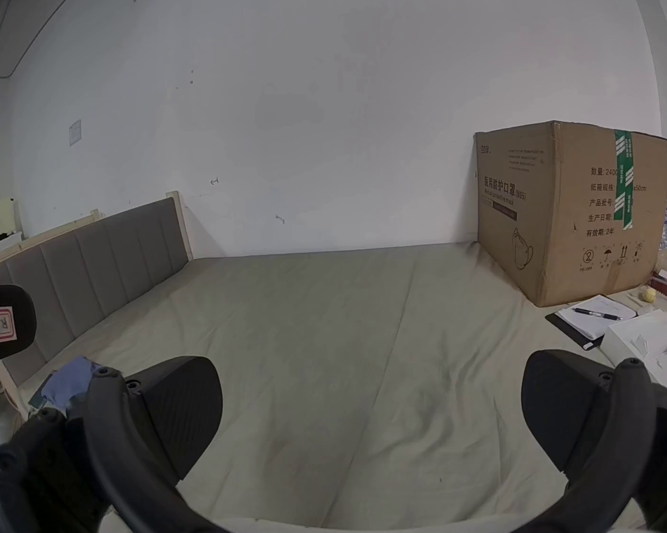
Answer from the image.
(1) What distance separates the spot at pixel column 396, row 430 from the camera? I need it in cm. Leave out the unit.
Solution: 39.0
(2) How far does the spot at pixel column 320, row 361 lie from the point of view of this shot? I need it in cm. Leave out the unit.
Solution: 58.1
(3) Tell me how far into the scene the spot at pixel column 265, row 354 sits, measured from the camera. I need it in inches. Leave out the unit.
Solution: 24.4
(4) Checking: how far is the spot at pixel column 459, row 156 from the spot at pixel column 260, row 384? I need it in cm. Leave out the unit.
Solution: 111.3
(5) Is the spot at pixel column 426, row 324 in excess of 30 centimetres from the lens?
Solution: yes
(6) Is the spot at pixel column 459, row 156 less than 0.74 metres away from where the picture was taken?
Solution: no
